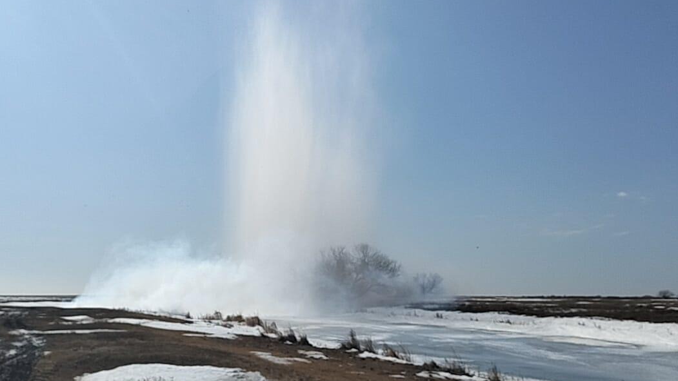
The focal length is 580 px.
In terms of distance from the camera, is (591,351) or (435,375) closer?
(435,375)

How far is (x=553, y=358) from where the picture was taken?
25705mm

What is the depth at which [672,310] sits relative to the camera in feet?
236

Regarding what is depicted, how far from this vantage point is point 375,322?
52913 millimetres

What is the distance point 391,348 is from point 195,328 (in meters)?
17.3

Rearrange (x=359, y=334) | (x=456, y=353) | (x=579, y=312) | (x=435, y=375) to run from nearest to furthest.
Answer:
(x=435, y=375) < (x=456, y=353) < (x=359, y=334) < (x=579, y=312)

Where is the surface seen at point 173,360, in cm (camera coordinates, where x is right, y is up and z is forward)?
(-583, -601, 2014)

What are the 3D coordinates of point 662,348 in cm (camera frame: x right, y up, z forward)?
(1672, -819, 3090)

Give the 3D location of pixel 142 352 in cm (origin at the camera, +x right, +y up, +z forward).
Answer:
(-780, -645, 2258)

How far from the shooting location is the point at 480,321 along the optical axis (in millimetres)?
54929

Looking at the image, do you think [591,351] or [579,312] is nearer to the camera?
[591,351]

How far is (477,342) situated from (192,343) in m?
15.6

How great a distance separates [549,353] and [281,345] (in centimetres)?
1256

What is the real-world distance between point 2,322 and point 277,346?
27.6m

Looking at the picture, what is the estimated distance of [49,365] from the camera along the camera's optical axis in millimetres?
19107

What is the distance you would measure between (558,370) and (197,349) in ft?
46.3

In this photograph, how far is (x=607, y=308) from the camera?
267 ft

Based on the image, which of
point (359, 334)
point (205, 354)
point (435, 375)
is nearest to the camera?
point (435, 375)

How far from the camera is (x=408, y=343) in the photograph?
31416 millimetres

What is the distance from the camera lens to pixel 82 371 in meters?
17.9

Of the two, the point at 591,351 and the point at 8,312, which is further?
the point at 8,312

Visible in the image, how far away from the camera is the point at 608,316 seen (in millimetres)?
58718

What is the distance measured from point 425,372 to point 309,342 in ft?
38.6
